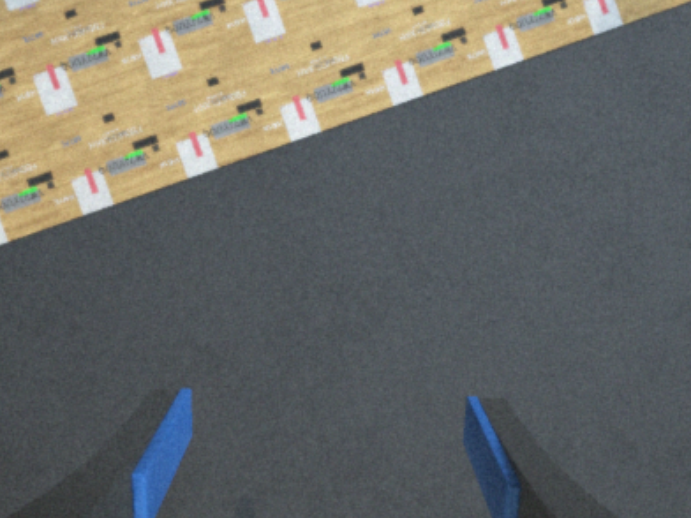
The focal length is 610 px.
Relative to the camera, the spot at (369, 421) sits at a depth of 36.6 cm.
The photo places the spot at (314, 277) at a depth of 36.3 cm.
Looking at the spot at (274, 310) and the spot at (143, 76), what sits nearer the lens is the spot at (274, 310).
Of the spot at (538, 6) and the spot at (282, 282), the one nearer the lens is the spot at (282, 282).
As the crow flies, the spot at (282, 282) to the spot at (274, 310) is 1.8 cm.
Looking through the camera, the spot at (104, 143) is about 113.1 cm away.
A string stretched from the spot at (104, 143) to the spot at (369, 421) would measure 94.9 cm.
